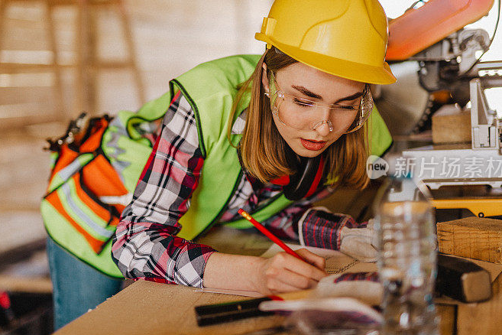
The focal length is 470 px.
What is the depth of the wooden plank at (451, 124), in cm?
136.5
